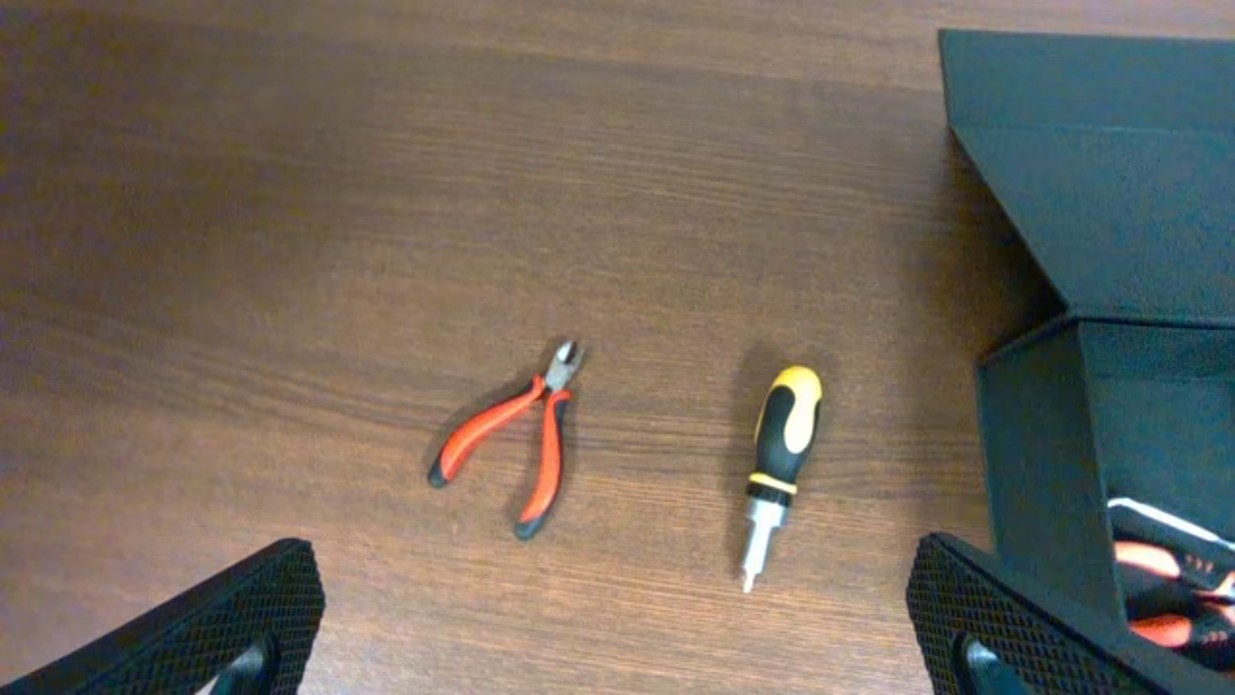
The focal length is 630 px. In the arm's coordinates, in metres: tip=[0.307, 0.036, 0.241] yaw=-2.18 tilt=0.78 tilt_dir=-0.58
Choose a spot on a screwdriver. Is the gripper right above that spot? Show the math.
Screwdriver: at (786, 425)
Where the gripper would land: (623, 561)
Gap right in the image ≈ 0.083 m
Gap up in the image ≈ 0.068 m
Image right, in the arm's axes = (cos(yaw), sin(yaw)) = (cos(-2.18), sin(-2.18)) = (-0.572, -0.820)
Image up, in the arm's axes = (-sin(yaw), cos(yaw)) = (0.820, -0.572)
Move = gap right × image right + gap up × image up = 0.083 × (-0.572, -0.820) + 0.068 × (0.820, -0.572) = (0.008, -0.107) m
Goal = tip + move = (0.307, 0.036) + (0.008, -0.107) = (0.315, -0.071) m
Distance to move = √(0.008² + (-0.107)²) = 0.107 m
Lined up (within 0.02 m)? 0.107 ≥ 0.02, so no
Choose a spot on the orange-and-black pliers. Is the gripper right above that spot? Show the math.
Orange-and-black pliers: at (547, 385)
Where the gripper would land: (623, 561)
Gap right in the image ≈ -0.044 m
Gap up in the image ≈ 0.093 m
Image right, in the arm's axes = (cos(yaw), sin(yaw)) = (cos(-2.18), sin(-2.18)) = (-0.572, -0.820)
Image up, in the arm's axes = (-sin(yaw), cos(yaw)) = (0.820, -0.572)
Move = gap right × image right + gap up × image up = -0.044 × (-0.572, -0.820) + 0.093 × (0.820, -0.572) = (0.101, -0.017) m
Goal = tip + move = (0.307, 0.036) + (0.101, -0.017) = (0.408, 0.019) m
Distance to move = √(0.101² + (-0.017)²) = 0.102 m
Lined up (within 0.02 m)? 0.102 ≥ 0.02, so no
